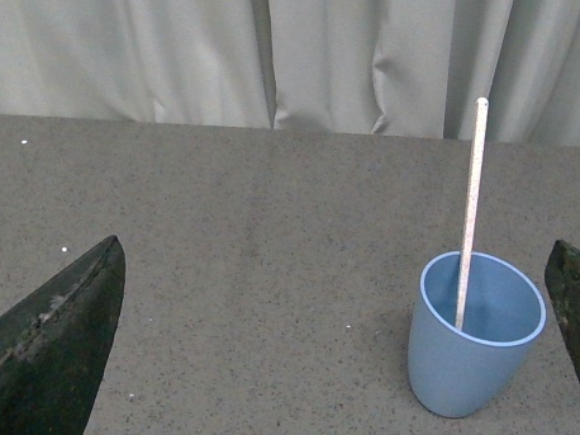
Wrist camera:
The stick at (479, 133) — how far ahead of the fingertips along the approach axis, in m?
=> Around 0.199 m forward.
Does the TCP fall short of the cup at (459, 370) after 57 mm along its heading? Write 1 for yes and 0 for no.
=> 1
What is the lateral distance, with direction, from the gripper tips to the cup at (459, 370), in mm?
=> Roughly 100 mm right for the cup at (459, 370).
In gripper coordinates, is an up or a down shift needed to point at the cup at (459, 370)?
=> For pointing at the cup at (459, 370), the required vertical shift in gripper coordinates is down.
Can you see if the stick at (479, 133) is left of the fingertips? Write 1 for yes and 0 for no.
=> 0
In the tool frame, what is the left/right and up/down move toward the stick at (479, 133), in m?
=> The gripper should go 0.109 m right and 0.073 m down.
